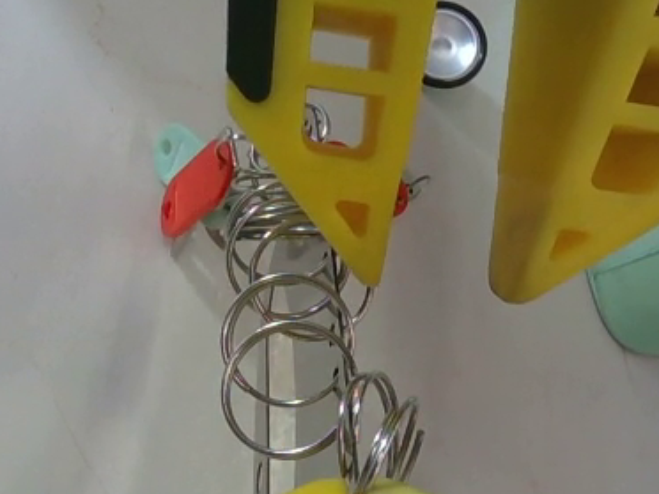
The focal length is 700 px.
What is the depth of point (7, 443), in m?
0.20
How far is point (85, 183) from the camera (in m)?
0.23
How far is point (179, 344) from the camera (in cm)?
23.7
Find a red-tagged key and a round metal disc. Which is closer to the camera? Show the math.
Red-tagged key: pixel (197, 190), depth: about 22.0 cm
Round metal disc: pixel (456, 55), depth: about 35.3 cm
Compare the depths: 22.0 < 35.3
Answer: red-tagged key
